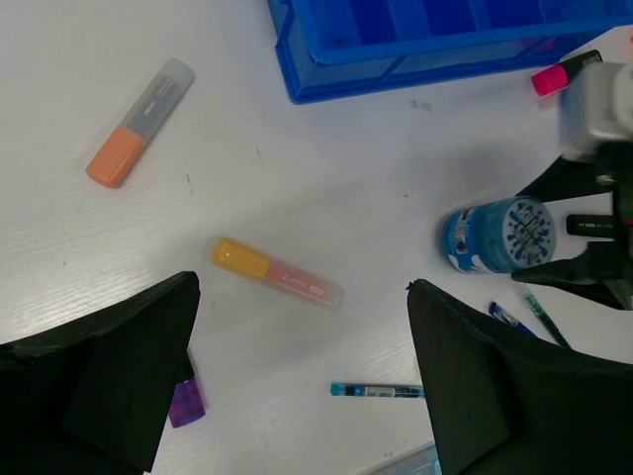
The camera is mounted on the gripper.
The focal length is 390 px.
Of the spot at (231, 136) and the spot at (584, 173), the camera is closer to the spot at (584, 173).
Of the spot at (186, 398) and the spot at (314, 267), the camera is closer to the spot at (186, 398).
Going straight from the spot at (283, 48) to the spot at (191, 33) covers 8 cm.
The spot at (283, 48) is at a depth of 33 cm.
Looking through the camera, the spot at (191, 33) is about 33 cm away.
